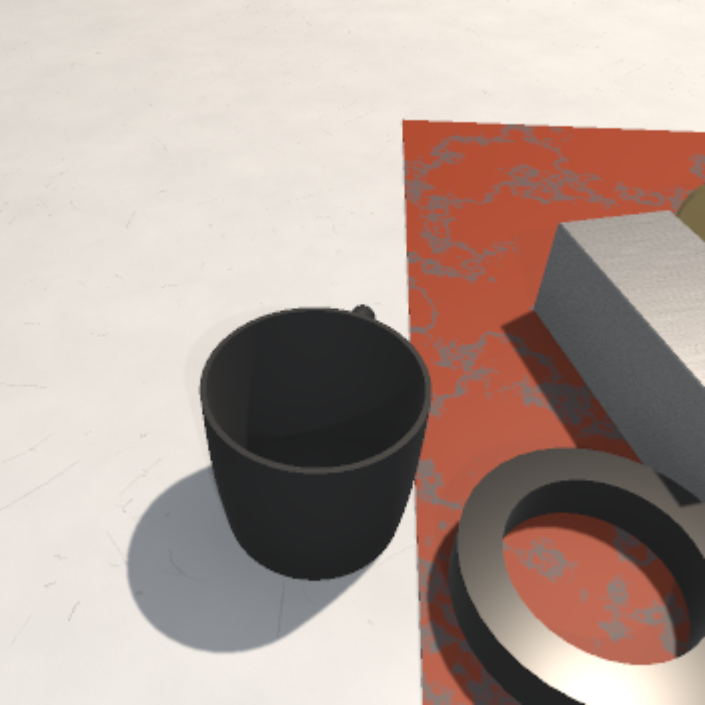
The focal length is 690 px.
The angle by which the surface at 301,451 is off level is 0 degrees.
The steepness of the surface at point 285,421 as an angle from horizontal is 84 degrees.
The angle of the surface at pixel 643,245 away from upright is 90 degrees.
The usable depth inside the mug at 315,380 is 3 inches.
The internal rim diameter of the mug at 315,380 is 3 inches.
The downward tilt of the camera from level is 43 degrees.
